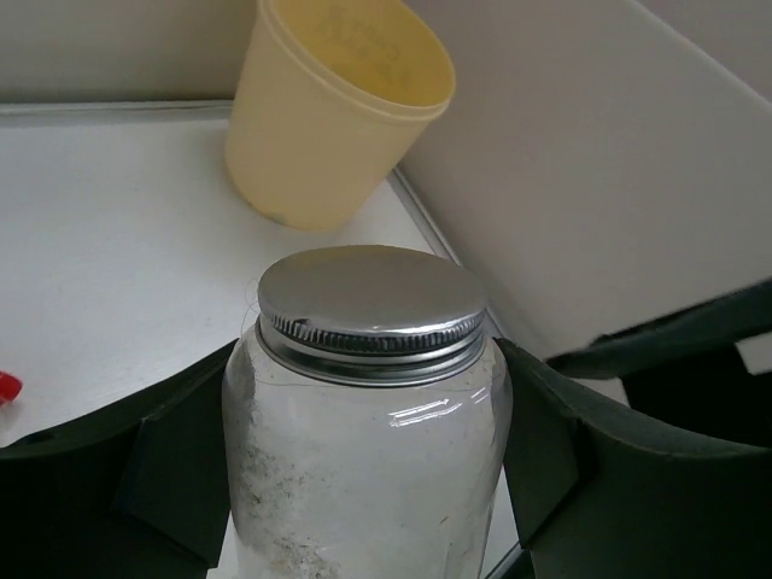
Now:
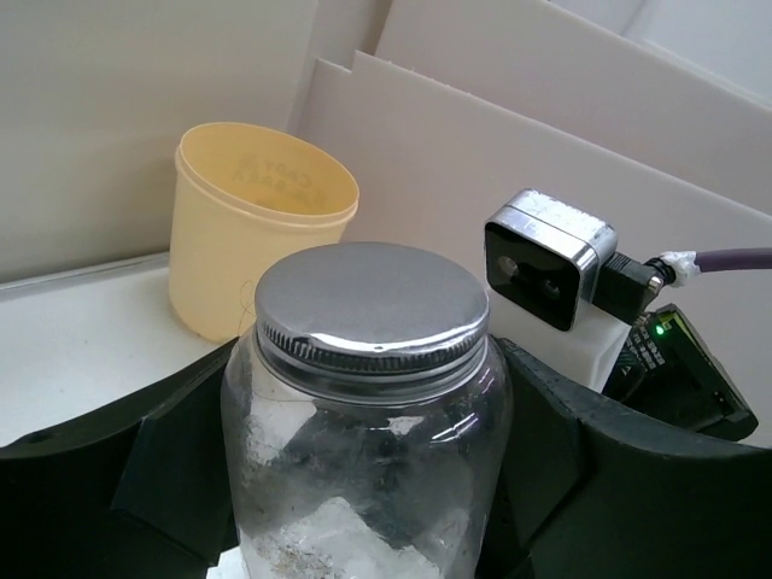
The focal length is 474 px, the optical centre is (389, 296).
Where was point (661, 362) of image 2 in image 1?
moved
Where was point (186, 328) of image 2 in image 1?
[238, 194]
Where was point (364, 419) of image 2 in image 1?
moved
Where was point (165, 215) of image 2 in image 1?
[231, 58]
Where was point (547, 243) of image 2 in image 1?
moved
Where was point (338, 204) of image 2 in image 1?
[425, 92]
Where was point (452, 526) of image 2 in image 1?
moved
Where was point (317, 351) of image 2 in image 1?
moved
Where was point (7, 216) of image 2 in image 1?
[61, 26]
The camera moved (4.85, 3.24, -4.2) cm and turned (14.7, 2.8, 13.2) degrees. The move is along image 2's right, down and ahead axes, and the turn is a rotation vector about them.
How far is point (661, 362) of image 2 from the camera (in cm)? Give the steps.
Match in image 1: it moved, so can't triangulate
Depth by eye ≈ 20.9 cm
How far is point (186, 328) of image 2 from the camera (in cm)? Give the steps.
Match in image 1: (238, 194)
Lens distortion: small
Without the rotation = (238, 194) rotated by (-14.7, -2.8, -13.2) degrees = (209, 355)
Shift in y = 355 - 328 = 27 px
Pixels from centre = 355 - 296 = 59 px
Depth = (focal length · move down - pixels from centre · move ahead) / shift = (474 · 3.24 - 59 · (-4.2)) / 27 = (1535.76 - (-247.8)) / 27 = 1783.56 / 27 = 66.1 cm
